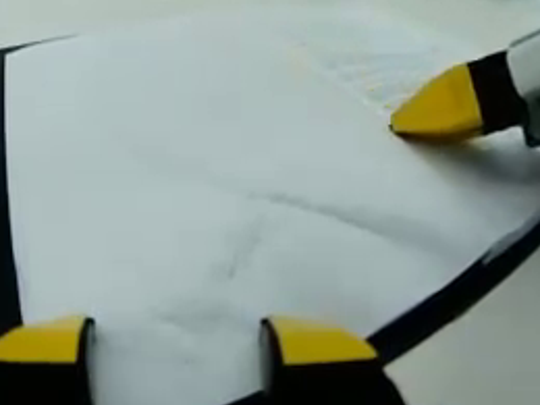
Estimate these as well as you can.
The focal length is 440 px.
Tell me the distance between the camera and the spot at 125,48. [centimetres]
28.4 cm
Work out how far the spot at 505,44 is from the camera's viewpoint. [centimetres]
41.7 cm
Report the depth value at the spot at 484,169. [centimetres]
20.1 cm
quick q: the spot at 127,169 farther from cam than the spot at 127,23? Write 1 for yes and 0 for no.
0
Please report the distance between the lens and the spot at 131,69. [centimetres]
25.9 cm
